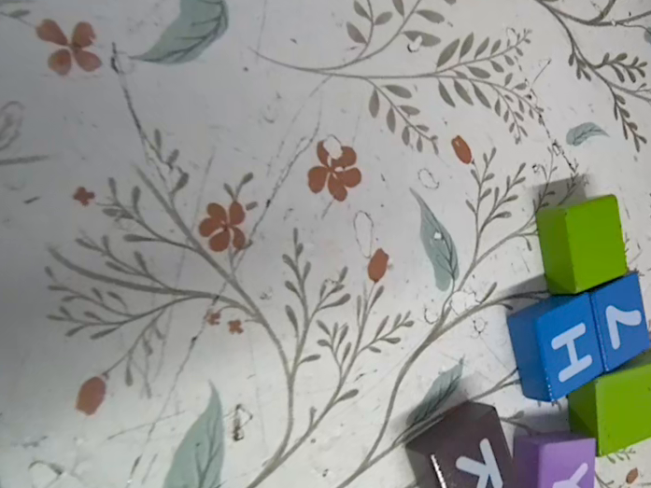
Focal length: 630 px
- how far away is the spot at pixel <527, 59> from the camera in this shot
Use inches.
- 9.1 in
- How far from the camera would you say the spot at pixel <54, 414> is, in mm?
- 167 mm
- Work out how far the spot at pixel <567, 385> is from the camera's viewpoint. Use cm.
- 21.0 cm
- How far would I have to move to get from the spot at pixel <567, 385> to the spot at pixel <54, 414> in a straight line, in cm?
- 15.4 cm
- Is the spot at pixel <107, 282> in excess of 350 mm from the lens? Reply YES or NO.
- NO
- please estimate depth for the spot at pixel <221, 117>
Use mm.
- 188 mm
